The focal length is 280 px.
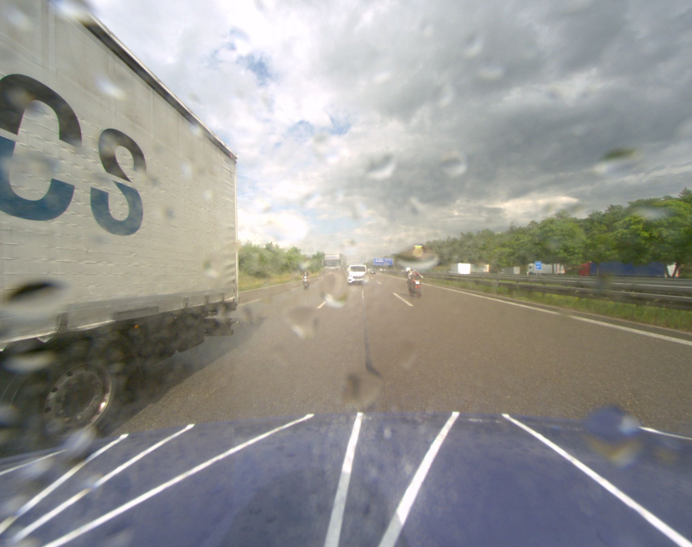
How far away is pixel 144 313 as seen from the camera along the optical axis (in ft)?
10.6

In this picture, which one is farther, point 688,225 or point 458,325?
point 688,225

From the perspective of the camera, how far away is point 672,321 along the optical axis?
6106 mm

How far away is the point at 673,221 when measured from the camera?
30555 mm

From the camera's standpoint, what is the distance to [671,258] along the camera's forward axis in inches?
1264

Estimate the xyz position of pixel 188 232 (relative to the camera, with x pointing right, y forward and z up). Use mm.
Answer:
(-2213, 4099, 581)

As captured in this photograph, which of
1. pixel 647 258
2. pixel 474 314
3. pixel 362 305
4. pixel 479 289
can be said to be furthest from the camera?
pixel 647 258

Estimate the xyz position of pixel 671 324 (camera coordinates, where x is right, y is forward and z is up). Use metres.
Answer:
(7.43, 6.07, -1.16)

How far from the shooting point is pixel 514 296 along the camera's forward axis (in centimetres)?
1254

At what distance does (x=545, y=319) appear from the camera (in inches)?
313

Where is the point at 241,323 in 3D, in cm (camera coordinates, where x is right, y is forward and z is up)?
(-332, 920, -161)

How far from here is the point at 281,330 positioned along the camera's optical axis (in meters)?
8.00

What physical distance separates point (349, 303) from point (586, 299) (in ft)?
29.6

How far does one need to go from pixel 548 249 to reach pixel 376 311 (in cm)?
5474

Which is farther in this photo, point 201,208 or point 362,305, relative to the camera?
point 362,305

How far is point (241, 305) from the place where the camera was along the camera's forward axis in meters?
14.1

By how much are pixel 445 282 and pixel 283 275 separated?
4020 cm

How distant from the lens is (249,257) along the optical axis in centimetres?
4402

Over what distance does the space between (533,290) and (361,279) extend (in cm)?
1648

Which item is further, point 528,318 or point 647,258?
point 647,258

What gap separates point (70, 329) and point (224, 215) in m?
3.03

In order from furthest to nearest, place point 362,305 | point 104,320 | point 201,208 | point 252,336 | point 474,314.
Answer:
point 362,305 > point 474,314 > point 252,336 > point 201,208 > point 104,320

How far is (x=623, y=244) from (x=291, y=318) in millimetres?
47039
